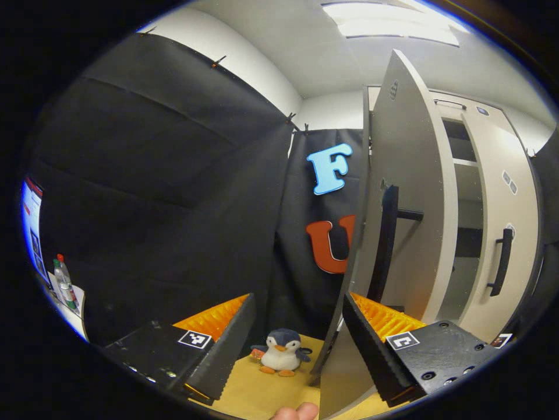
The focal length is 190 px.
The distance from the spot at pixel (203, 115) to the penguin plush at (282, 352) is 98.9 cm.
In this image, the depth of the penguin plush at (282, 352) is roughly 42.1 cm.
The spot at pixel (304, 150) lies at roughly 129.5 cm from the camera.
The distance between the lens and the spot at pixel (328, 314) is 90.1 cm.
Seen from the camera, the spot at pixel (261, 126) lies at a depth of 97.1 cm.
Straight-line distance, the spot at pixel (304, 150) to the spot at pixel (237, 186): 66.7 cm.
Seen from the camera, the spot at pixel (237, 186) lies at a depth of 87.8 cm.
